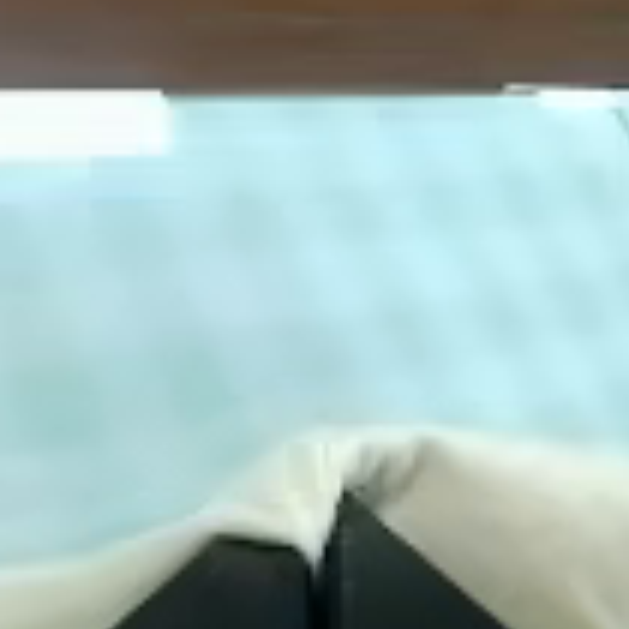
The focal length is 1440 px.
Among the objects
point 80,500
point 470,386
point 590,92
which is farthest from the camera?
point 590,92

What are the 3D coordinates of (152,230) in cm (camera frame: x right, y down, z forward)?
(-7.7, -4.0, 68.8)

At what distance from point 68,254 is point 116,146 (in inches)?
3.05

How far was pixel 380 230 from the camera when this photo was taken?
79.4 centimetres

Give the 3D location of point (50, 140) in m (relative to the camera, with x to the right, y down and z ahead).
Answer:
(-0.123, -0.081, 0.676)

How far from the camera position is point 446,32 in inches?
36.63

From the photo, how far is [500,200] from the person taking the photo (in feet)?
2.88

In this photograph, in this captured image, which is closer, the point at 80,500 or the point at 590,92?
the point at 80,500

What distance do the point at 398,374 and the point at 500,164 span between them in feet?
0.70

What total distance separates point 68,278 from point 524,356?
11.40 inches

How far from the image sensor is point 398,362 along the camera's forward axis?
747 mm

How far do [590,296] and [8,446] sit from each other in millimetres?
428

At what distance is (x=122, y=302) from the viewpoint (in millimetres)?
656

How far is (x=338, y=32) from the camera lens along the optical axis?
0.86 metres

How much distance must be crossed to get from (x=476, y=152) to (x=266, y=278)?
0.22 meters

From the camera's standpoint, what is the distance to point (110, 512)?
59.2 centimetres

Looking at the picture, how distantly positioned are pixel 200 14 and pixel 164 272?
181mm

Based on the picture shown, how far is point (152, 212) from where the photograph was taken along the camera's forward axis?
693mm

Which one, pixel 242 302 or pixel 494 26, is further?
pixel 494 26

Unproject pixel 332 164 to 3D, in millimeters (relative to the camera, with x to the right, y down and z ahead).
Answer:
(10, -83, 796)

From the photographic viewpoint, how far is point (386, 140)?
837 mm

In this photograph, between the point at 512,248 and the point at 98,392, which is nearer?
the point at 98,392

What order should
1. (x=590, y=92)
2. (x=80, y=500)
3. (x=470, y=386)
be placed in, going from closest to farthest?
(x=80, y=500), (x=470, y=386), (x=590, y=92)
